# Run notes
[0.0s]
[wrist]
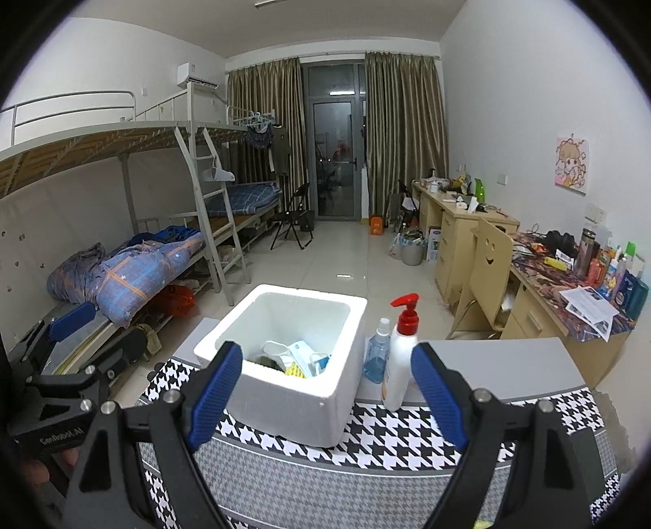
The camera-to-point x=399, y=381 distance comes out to 1ft.
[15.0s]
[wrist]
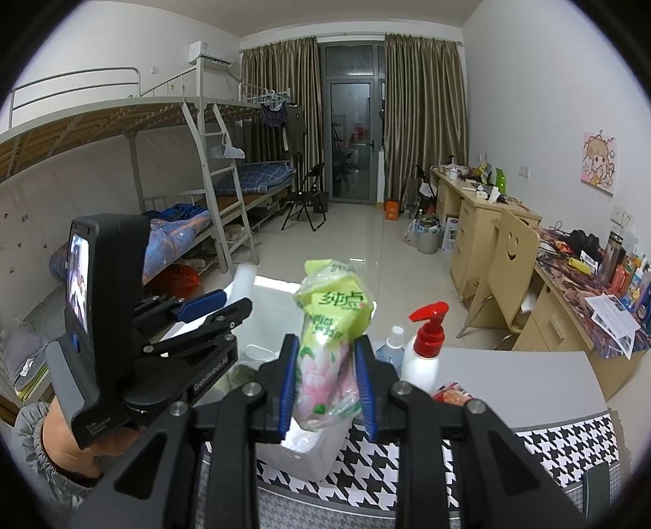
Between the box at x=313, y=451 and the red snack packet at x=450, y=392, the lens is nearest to the box.
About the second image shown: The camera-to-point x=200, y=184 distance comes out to 9ft.
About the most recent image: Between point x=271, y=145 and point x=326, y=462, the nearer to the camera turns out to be point x=326, y=462.
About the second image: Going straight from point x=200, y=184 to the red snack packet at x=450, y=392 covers 11ft.
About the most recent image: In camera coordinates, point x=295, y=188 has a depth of 12ft.
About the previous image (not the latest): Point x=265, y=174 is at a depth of 12ft.
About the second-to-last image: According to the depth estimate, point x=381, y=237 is 11ft from the camera.
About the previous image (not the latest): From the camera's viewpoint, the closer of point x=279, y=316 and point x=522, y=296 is point x=279, y=316.
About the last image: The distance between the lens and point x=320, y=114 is 10ft.
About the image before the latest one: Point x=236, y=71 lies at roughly 9ft from the camera.
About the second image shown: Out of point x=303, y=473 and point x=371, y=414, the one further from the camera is point x=303, y=473.
